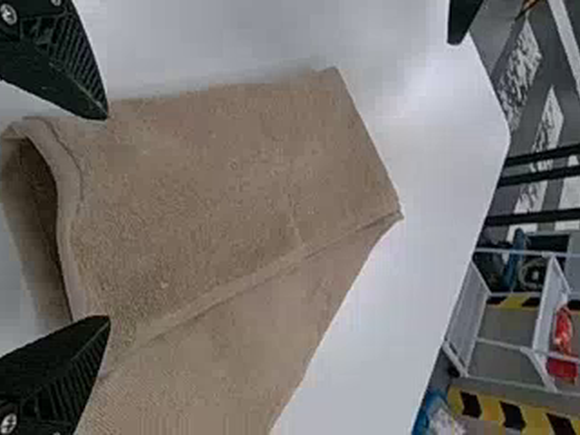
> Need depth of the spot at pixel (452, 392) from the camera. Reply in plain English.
Around 211.1 centimetres.
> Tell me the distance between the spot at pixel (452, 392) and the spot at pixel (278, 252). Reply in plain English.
Around 216.0 centimetres.
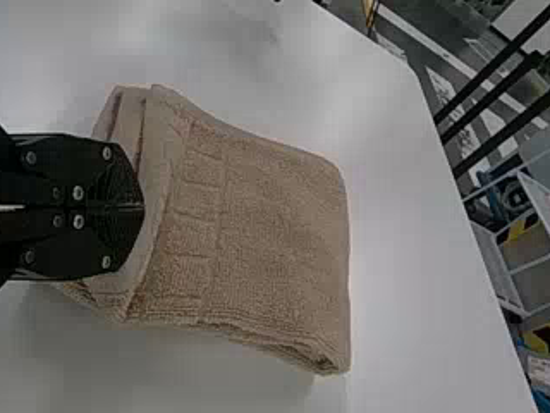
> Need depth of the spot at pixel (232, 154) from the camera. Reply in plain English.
Around 29.5 centimetres.
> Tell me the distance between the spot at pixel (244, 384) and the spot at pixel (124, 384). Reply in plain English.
Around 6.6 centimetres.
